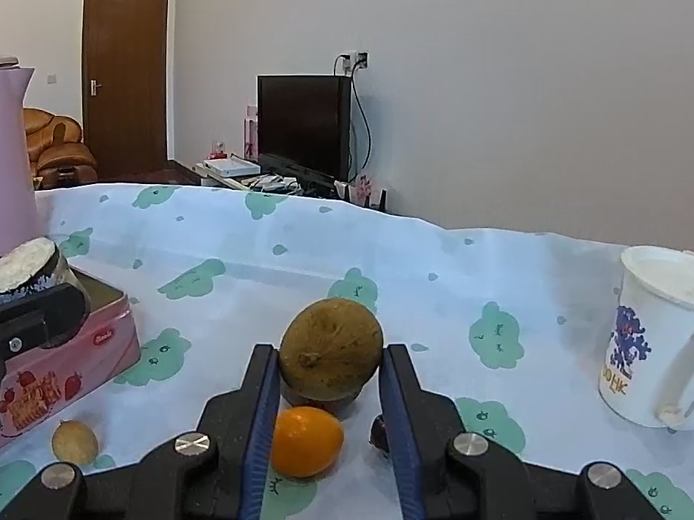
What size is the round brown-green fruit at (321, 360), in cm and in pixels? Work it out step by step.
Physical span: about 2.8 cm
Opposite edges: (296, 391), (366, 308)
Span in pixels = sqrt((366 - 296)^2 + (391 - 308)^2) = 109 px
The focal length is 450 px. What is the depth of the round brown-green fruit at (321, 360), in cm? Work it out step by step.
Depth = focal length * physical span / span in pixels = 450 * 2.8 / 109 = 11.6 cm
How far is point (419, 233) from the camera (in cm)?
39.6
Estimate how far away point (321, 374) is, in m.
0.11
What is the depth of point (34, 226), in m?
0.43
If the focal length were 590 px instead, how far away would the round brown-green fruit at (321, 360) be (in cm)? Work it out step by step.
Depth = focal length * physical span / span in pixels = 590 * 2.8 / 109 = 15.2 cm
